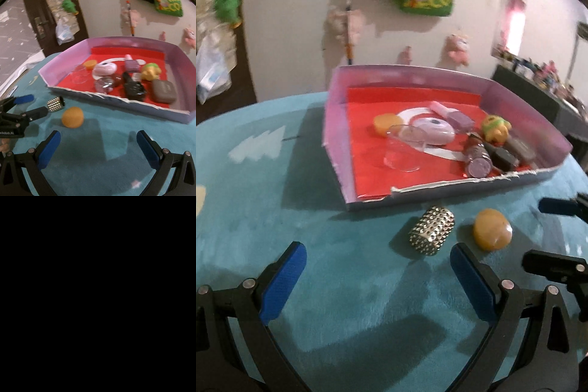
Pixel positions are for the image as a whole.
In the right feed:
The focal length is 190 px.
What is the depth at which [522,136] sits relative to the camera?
26.5 centimetres

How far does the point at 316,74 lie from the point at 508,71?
1391 millimetres

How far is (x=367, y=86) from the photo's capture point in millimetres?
262

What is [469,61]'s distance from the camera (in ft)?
3.42

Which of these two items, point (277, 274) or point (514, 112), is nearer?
point (277, 274)

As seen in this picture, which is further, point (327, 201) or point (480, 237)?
point (327, 201)

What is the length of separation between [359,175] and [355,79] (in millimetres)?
184

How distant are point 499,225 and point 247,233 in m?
0.22

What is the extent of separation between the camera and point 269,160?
0.18 meters

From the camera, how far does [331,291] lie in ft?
0.36

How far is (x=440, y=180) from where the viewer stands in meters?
0.18

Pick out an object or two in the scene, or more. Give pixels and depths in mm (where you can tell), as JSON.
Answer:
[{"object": "teal plush cloth", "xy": [258, 211], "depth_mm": 140}, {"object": "shallow box", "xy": [334, 120]}, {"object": "clear cup", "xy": [403, 148]}, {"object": "silver perforated cylinder", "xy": [432, 235], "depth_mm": 125}]

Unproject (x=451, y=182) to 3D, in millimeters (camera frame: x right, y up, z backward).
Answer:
(42, 9, -127)

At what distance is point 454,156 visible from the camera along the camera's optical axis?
0.688 ft

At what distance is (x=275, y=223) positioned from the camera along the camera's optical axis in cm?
13.6

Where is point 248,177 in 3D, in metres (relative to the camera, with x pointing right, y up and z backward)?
(-0.160, 0.020, -0.163)

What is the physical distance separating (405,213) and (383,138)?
4.23 inches
